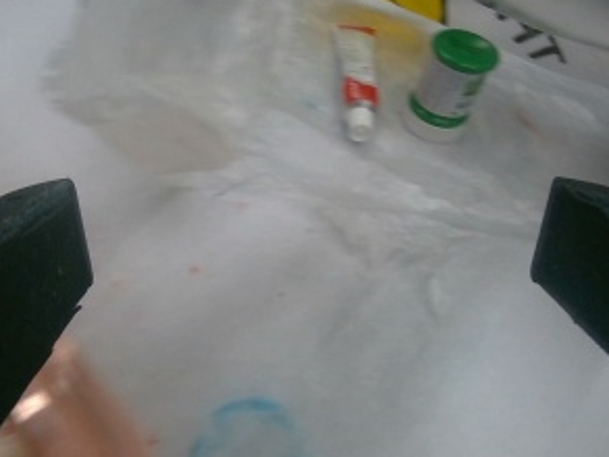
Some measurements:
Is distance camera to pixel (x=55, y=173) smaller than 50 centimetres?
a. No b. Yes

b

